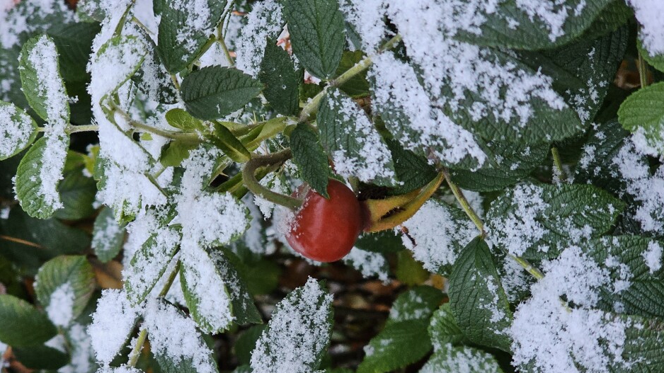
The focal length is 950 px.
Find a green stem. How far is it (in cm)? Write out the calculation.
Position in the image: (346, 78)
Endpoints: (298, 117), (400, 34)
Size in the image = √((400 − 298)² + (117 − 34)²) = 132 px
Real size ≈ 3.5 cm
Depth = focal length × real size / size in the image = 950 × 3.5 / 132 = 25.2 cm
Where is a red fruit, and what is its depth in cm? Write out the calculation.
Position in the image: (325, 223)
Endpoints: (304, 255), (348, 188)
Size in the image = √((348 − 304)² + (255 − 188)²) = 80 px
Real size ≈ 2.3 cm
Depth = focal length × real size / size in the image = 950 × 2.3 / 80 = 27.3 cm
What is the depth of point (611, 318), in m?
0.250
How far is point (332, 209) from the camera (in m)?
0.263
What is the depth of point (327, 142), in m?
0.252
